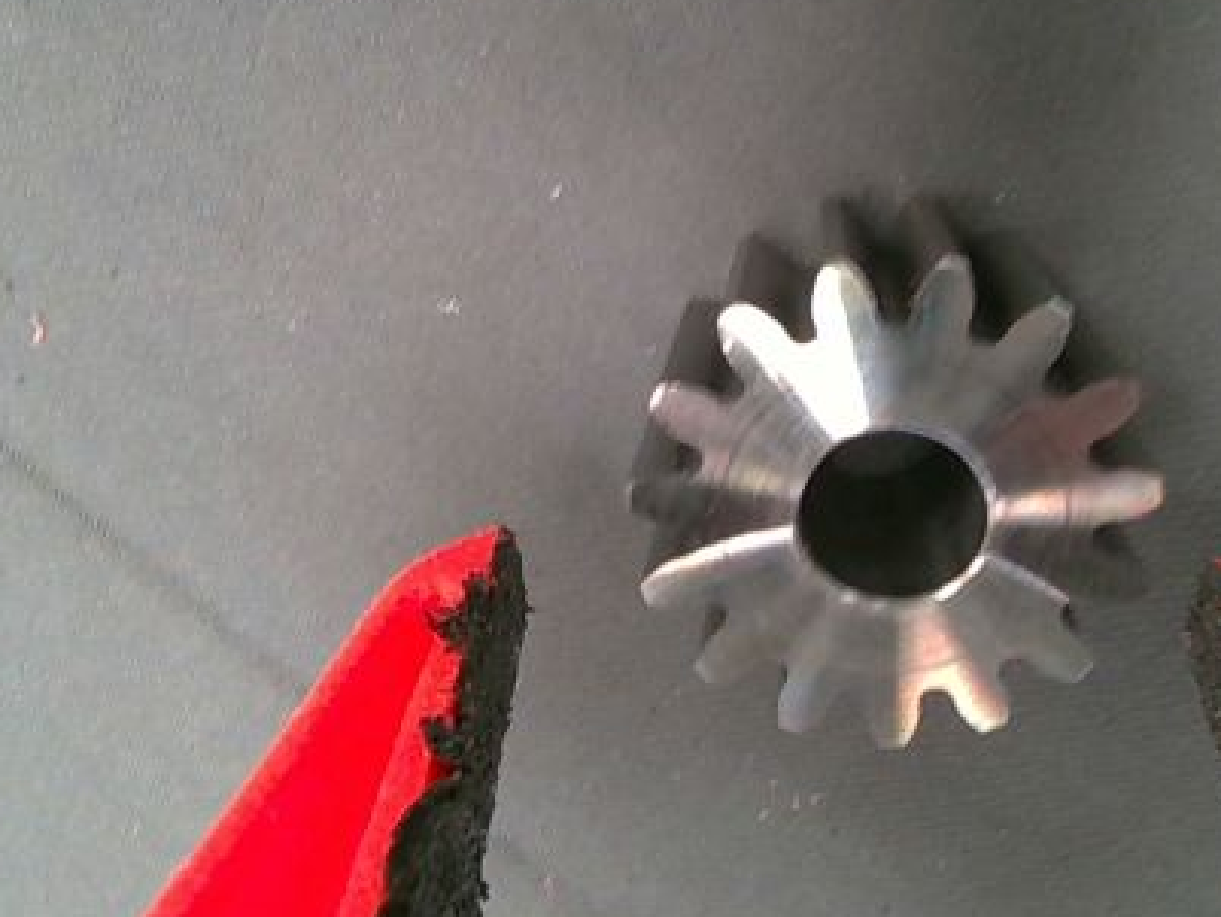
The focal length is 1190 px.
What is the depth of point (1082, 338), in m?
0.112
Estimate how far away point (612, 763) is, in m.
0.128
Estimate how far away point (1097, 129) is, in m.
0.108
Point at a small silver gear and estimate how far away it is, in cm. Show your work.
Pixel: (812, 490)
Edge pixels: (690, 606), (1120, 380)
Size in the image = sqrt((1120 - 690)^2 + (606 - 380)^2) = 486 px
True size ≈ 3.9 cm
Depth = focal length * true size / size in the image = 1190 * 3.9 / 486 = 9.5 cm
